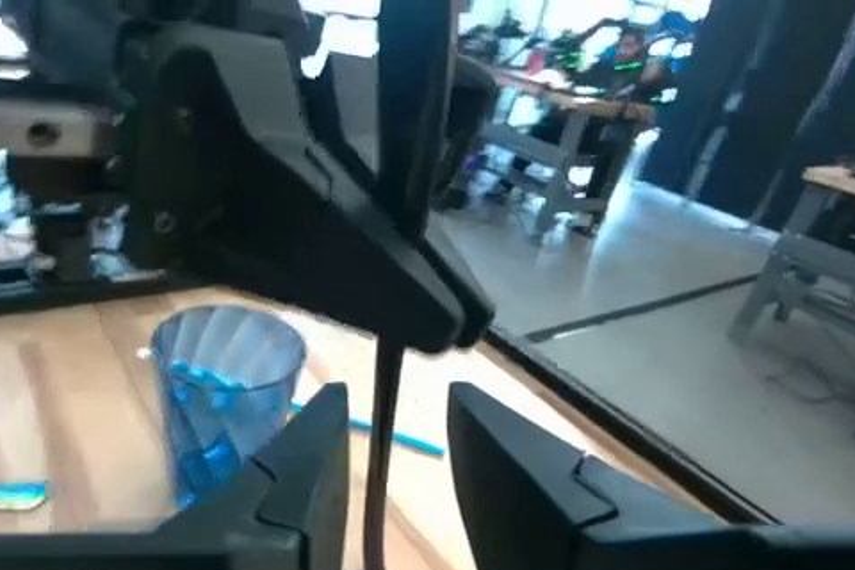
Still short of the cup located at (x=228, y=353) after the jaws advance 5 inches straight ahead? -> Yes.
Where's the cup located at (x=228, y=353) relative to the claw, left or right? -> Left.
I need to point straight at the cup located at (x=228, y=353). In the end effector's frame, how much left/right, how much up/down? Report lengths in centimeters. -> 9.4 centimeters to the left and 10.3 centimeters down.
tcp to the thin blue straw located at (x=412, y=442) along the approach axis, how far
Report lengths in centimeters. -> 29.5 centimeters.
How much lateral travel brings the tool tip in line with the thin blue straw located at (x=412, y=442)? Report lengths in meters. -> 0.034 meters to the right.
